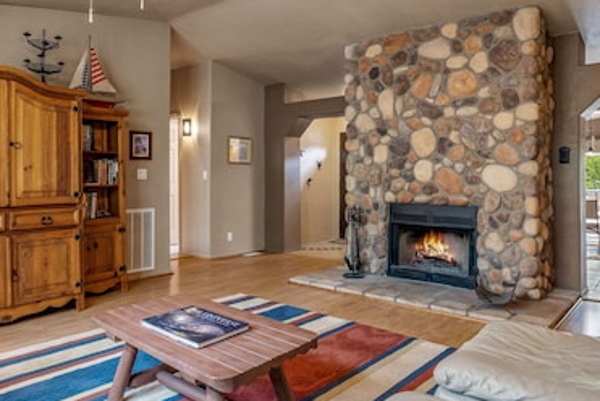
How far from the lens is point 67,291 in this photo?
384 centimetres

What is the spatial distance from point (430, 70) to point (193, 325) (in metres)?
3.59

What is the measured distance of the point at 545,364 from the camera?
1.88 meters

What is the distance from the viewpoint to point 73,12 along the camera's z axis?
174 inches

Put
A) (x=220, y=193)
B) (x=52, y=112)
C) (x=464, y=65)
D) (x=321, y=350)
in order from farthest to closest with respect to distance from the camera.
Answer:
(x=220, y=193) → (x=464, y=65) → (x=52, y=112) → (x=321, y=350)

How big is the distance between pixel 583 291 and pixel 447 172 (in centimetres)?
167

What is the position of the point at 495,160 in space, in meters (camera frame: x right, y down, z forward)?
(1.80, -0.37, 4.34)

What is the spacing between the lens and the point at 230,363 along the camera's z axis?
1.83 metres

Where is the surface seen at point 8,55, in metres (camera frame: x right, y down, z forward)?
(-2.66, -1.32, 4.11)

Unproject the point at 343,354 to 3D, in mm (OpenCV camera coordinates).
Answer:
(271, 968, 2989)

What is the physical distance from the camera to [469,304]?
4.00 metres

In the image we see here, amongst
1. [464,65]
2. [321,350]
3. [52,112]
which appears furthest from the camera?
[464,65]

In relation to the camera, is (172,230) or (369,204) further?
(172,230)

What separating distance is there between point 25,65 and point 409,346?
162 inches

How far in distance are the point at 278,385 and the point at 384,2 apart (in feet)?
11.7

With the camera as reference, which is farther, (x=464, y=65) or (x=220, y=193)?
(x=220, y=193)

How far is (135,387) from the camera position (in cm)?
242

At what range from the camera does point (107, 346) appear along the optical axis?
307 cm

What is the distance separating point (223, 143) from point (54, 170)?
281cm

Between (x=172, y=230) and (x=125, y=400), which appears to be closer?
(x=125, y=400)

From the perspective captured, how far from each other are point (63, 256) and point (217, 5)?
9.31 feet

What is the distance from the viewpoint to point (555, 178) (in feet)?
14.9

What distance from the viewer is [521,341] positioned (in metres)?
2.09
